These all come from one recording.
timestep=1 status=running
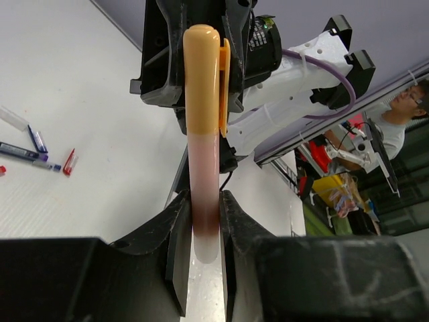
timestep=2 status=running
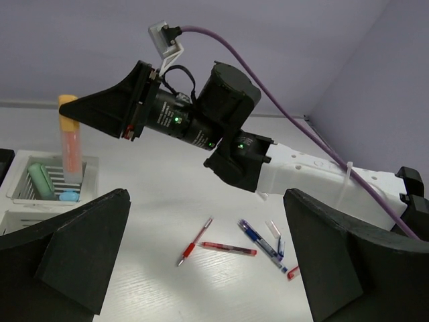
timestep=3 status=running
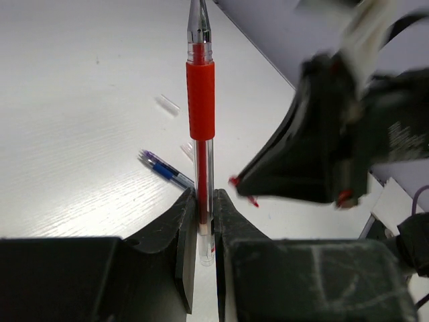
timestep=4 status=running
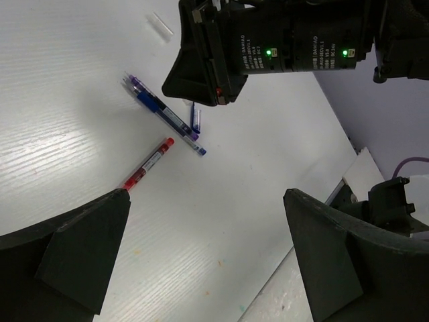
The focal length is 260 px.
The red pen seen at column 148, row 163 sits 0.30m from the camera.
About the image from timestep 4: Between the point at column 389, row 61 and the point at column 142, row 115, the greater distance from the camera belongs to the point at column 142, row 115.
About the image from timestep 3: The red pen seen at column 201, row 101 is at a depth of 0.10m.
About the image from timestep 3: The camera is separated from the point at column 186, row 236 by 0.09m.
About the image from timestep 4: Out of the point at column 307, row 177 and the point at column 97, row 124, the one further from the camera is the point at column 307, row 177.
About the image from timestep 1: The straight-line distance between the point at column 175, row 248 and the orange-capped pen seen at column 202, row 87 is 0.06m.
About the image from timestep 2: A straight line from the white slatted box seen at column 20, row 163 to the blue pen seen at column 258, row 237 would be 0.44m long.
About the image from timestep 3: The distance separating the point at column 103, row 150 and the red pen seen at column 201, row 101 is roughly 0.29m.
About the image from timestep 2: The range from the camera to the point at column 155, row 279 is 0.43m.
